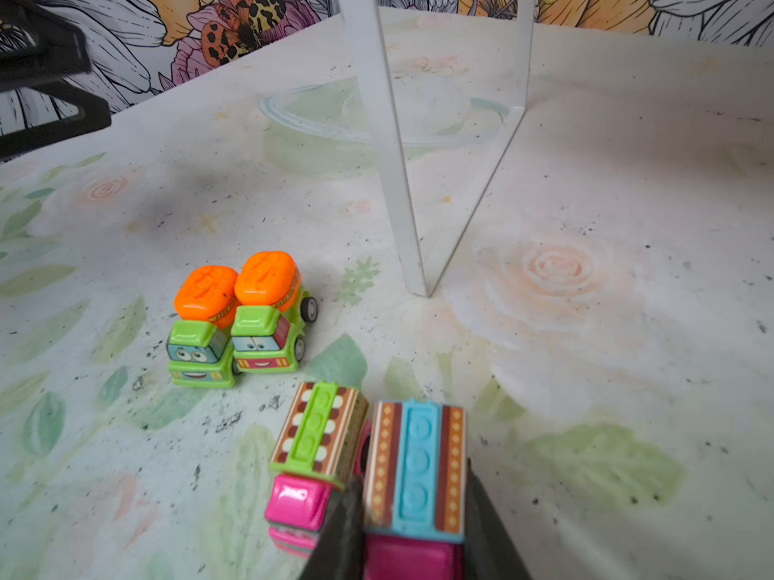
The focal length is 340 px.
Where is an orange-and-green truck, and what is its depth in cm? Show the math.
Position in the image: (277, 307)
Edge pixels: (237, 309), (317, 315)
Size in pixels = √((317 - 237)² + (315 - 309)²) = 80 px
Actual size ≈ 3.9 cm
Depth = focal length · actual size / size in pixels = 340 · 3.9 / 80 = 16.6 cm
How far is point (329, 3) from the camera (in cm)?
60.1
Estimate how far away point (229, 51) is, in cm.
52.6
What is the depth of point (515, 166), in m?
0.246
